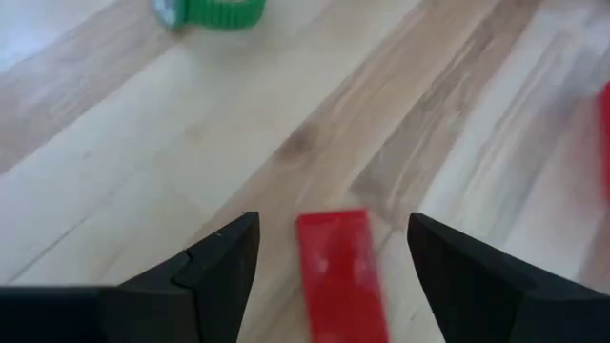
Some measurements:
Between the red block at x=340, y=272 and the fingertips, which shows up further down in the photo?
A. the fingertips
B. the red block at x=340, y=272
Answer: B. the red block at x=340, y=272
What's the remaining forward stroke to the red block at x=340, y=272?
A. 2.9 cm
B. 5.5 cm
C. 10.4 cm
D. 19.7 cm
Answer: A. 2.9 cm
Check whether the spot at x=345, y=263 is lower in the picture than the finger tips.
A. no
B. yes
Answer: B. yes
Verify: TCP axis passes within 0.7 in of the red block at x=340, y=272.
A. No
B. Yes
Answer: A. No
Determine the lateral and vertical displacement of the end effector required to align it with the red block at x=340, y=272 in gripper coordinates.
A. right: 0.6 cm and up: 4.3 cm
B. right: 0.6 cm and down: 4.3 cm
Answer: B. right: 0.6 cm and down: 4.3 cm
